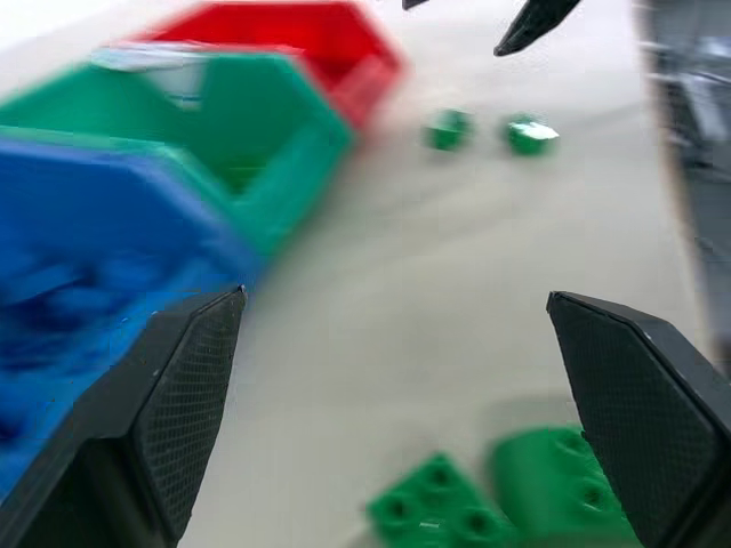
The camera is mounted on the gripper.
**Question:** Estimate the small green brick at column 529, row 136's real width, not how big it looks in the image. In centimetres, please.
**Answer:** 3.2

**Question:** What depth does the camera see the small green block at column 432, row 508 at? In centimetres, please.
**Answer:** 13.9

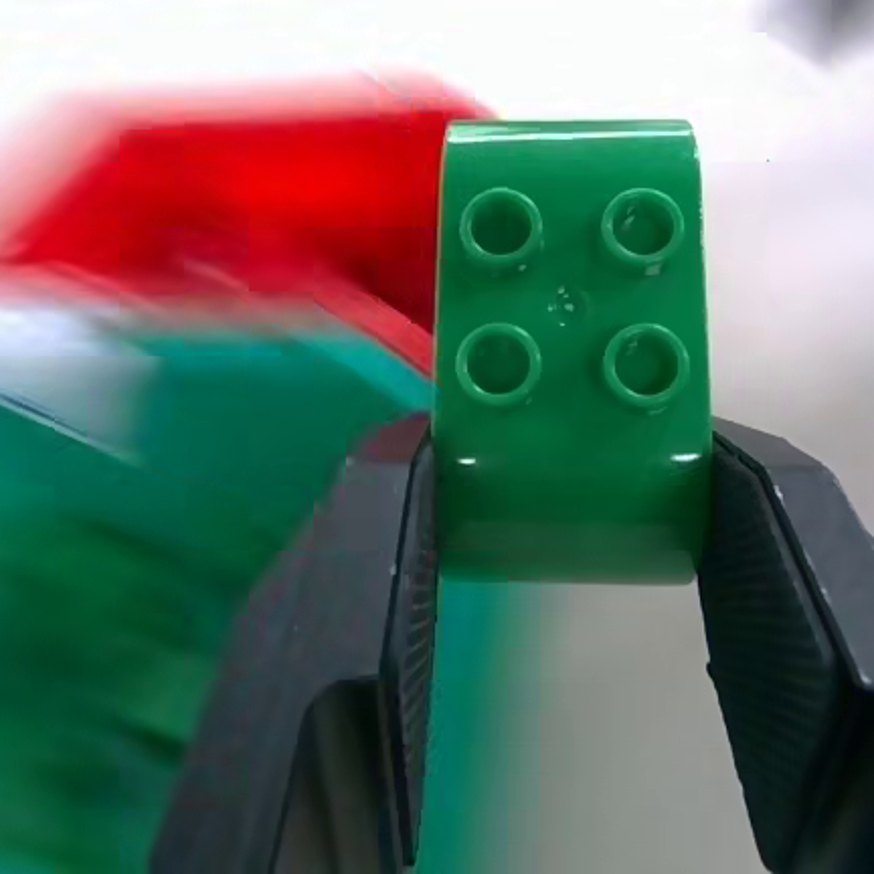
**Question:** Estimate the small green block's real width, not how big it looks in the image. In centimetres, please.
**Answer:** 2.9

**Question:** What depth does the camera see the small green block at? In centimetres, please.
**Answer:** 8.7

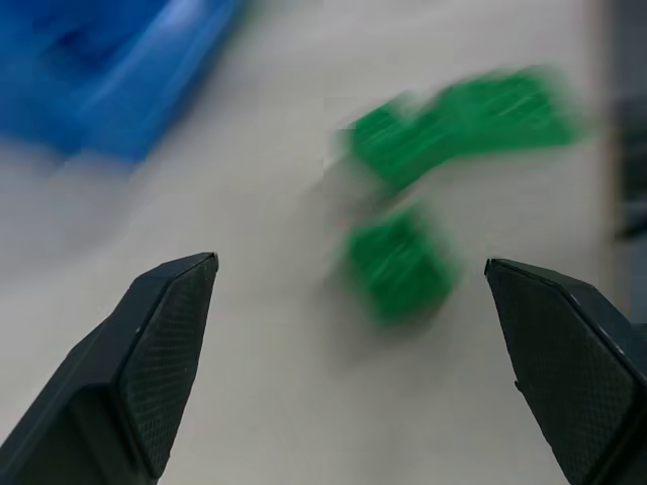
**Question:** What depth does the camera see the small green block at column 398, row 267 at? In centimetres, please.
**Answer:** 14.6

